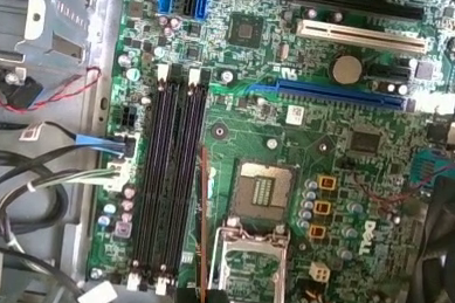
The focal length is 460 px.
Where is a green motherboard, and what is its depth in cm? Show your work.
Location: (311, 77)
Opposite edges: (110, 112), (435, 166)
Span in pixels = √((435 - 110)² + (166 - 112)²) = 329 px
Real span ≈ 23.4 cm
Depth = focal length · real span / span in pixels = 460 · 23.4 / 329 = 32.7 cm
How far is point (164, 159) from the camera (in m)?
0.327
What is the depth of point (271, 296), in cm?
34.7
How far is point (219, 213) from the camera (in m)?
0.338
